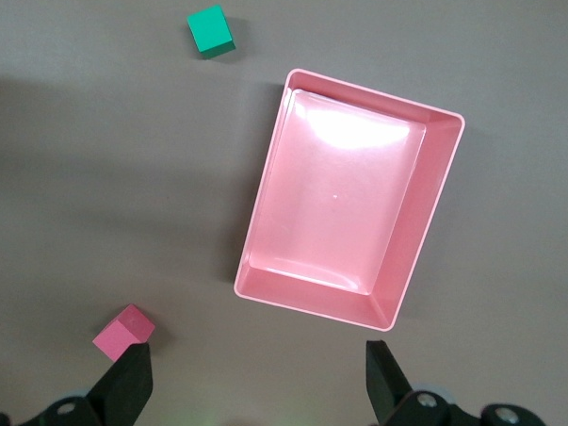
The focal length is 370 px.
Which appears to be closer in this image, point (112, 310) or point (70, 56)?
point (70, 56)

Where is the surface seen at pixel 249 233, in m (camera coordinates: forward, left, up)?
(0.507, 0.048, -0.028)

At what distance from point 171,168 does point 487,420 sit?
55.6 centimetres

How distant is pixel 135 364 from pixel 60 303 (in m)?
0.61

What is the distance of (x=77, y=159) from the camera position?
1.901 feet

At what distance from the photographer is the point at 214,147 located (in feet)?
1.89

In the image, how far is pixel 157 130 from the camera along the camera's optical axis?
0.57 m

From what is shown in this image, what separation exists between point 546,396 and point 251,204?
653 mm

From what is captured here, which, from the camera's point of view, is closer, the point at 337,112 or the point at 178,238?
the point at 337,112

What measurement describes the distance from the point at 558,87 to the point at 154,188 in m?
0.65

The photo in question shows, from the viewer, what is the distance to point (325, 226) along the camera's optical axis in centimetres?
60.4

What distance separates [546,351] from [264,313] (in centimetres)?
51.5

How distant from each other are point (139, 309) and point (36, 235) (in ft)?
0.70

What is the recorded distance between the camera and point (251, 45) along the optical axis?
0.54 m

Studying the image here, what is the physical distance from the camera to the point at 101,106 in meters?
0.56

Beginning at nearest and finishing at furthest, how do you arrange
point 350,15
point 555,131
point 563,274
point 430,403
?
point 430,403, point 350,15, point 555,131, point 563,274

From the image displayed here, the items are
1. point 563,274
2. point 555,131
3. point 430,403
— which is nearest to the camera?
point 430,403

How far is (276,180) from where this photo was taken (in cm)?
58.8

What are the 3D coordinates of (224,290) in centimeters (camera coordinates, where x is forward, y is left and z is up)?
(62.8, 10.2, -13.4)

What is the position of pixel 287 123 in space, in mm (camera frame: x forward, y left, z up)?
(568, -6, 138)

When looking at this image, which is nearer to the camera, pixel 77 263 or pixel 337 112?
pixel 337 112

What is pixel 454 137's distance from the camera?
487mm

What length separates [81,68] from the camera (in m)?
0.55
